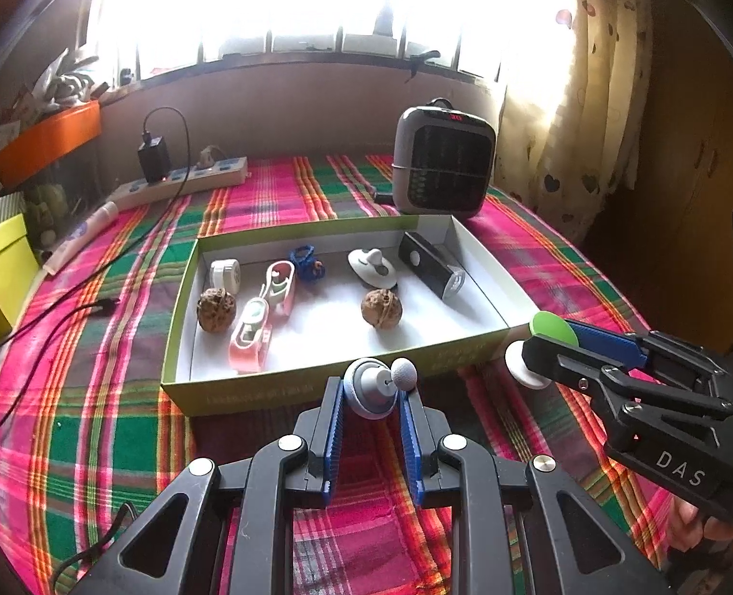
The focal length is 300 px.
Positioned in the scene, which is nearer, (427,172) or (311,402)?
(311,402)

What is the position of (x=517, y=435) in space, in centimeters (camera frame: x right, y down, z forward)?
(9.4, 8.5, 15.3)

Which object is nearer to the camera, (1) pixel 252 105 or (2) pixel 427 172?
(2) pixel 427 172

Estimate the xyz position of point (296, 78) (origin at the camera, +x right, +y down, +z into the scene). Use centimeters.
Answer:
(-13.7, -42.9, 45.0)

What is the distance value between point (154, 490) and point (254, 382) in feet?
0.308

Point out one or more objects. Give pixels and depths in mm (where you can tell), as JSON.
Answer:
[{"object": "white knob", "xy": [373, 267], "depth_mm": 226}, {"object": "grey heater", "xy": [442, 162], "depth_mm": 297}, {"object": "black cable", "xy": [39, 318]}, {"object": "tube", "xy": [83, 234]}, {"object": "white roll", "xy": [224, 273], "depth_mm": 202}, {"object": "blue clip", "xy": [306, 263], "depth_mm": 229}]

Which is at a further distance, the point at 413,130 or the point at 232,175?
the point at 232,175

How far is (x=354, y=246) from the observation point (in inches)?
10.72

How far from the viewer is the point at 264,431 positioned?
5.75 inches

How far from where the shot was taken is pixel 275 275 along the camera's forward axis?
0.217m

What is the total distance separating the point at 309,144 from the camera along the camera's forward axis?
53.9cm

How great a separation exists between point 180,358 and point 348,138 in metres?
0.553

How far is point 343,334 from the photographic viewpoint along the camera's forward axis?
20.2cm

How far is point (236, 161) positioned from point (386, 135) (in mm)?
327

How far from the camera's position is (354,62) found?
463mm

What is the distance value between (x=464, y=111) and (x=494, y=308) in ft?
1.942

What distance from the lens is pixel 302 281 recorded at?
0.783ft

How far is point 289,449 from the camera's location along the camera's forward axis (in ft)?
0.243
